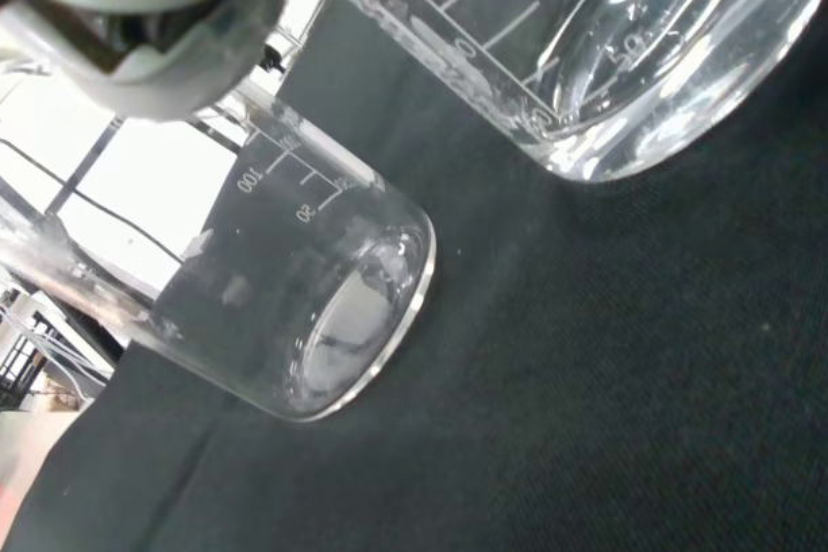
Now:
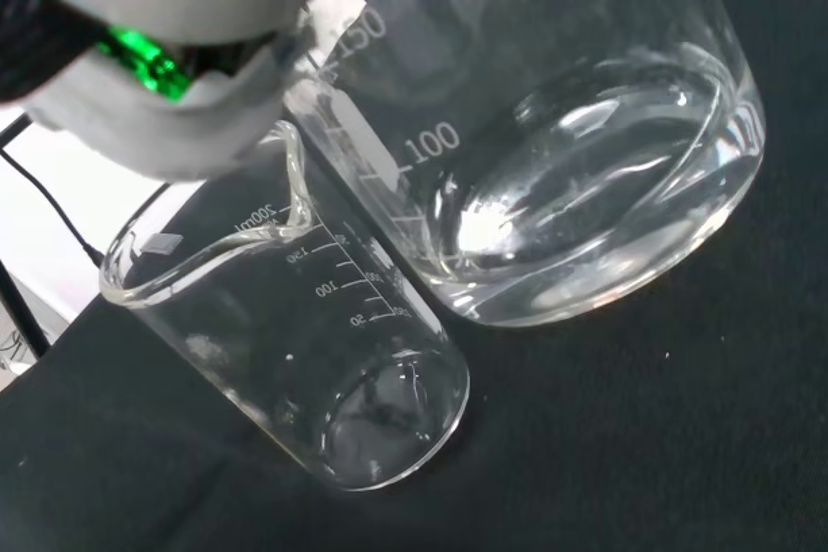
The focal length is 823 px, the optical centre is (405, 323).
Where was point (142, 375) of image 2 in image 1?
[163, 371]
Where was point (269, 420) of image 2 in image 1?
[170, 343]
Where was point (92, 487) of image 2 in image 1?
[111, 497]
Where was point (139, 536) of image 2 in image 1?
[137, 535]
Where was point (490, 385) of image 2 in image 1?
[460, 244]
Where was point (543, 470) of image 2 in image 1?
[513, 318]
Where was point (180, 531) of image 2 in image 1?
[168, 519]
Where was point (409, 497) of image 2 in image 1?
[371, 406]
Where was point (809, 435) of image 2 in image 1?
out of view
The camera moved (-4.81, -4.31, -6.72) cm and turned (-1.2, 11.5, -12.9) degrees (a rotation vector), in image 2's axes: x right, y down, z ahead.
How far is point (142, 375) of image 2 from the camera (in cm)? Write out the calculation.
Same point in image 1: (163, 371)
Lens distortion: small
Without the rotation = (163, 371) rotated by (1.2, -11.5, 12.9) degrees = (-32, 278)
Shift in x = -32 - 142 = -174 px
Pixels from centre = -32 - 405 = -437 px
Depth = (focal length * move right - pixels from centre * move ahead) / shift = (823 * (-4.81) - (-437) * (-6.72)) / (-174) = (-3958.63 - 2936.64) / (-174) = -6895.27 / (-174) = 39.6 cm
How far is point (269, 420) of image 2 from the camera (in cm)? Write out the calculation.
Same point in image 1: (170, 343)
Lens distortion: small
Without the rotation = (170, 343) rotated by (1.2, -11.5, 12.9) degrees = (-17, 250)
Shift in x = -17 - 269 = -286 px
Pixels from centre = -17 - 405 = -422 px
Depth = (focal length * move right - pixels from centre * move ahead) / shift = (823 * (-4.81) - (-422) * (-6.72)) / (-286) = (-3958.63 - 2835.84) / (-286) = -6794.47 / (-286) = 23.8 cm
